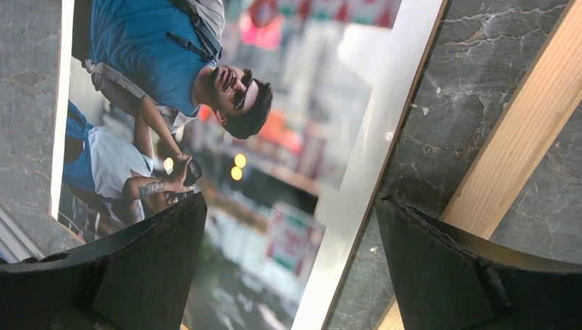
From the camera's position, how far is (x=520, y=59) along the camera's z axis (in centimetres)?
12.3

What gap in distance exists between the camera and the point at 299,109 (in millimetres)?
170

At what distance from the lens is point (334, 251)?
0.563 ft

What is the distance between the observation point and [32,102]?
321 millimetres

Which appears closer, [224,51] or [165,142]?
[224,51]

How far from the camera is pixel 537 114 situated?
0.109 m

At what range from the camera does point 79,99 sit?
0.898ft

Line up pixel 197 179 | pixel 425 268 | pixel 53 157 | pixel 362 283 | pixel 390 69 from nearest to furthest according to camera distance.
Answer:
pixel 425 268
pixel 390 69
pixel 362 283
pixel 197 179
pixel 53 157

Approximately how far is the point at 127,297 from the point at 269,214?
0.112 meters

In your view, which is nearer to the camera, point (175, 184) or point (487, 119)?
point (487, 119)

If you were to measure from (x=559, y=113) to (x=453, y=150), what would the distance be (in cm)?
4.0

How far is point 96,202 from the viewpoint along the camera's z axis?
0.279 meters

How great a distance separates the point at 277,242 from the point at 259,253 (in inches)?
0.66

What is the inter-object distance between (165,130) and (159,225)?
139 mm

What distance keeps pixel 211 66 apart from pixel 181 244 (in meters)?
0.122

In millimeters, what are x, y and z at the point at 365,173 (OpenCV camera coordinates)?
(38, 4, 157)

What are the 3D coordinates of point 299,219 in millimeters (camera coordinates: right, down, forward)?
(5, 32, 179)

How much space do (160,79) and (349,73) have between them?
5.51 inches

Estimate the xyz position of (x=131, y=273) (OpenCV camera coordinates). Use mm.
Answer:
(-42, 29, 82)

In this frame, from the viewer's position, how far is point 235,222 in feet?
0.662

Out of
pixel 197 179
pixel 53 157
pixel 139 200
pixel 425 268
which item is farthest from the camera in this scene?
pixel 53 157

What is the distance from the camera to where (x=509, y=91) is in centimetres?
12.6
